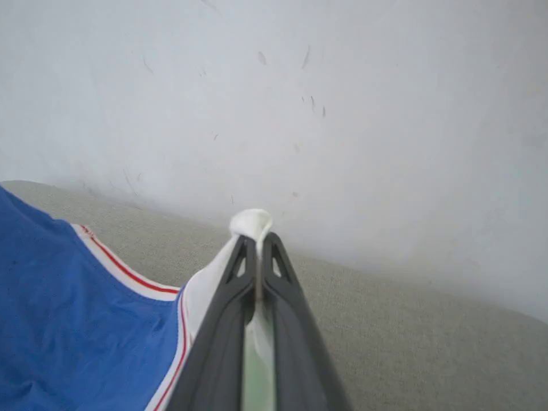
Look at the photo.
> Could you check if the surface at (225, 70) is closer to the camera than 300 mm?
no
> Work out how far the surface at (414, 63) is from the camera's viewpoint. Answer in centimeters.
around 33 cm
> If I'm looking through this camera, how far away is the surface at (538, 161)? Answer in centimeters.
around 34 cm
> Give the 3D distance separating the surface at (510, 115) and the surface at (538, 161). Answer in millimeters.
around 71 mm
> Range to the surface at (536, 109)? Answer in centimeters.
around 32 cm
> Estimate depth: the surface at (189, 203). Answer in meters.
around 0.59 m
